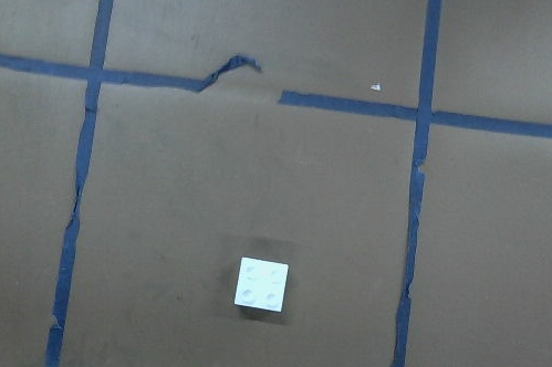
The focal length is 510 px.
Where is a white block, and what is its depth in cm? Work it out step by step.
Position in the image: (261, 278)
Edges: (237, 280), (283, 288)
Span in the image = √((283 − 237)² + (288 − 280)²) = 47 px
True span ≈ 3.1 cm
Depth = focal length × true span ÷ span in the image = 510 × 3.1 ÷ 47 = 33.6 cm
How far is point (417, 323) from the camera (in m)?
0.359
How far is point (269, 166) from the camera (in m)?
0.366
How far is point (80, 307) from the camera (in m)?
0.358
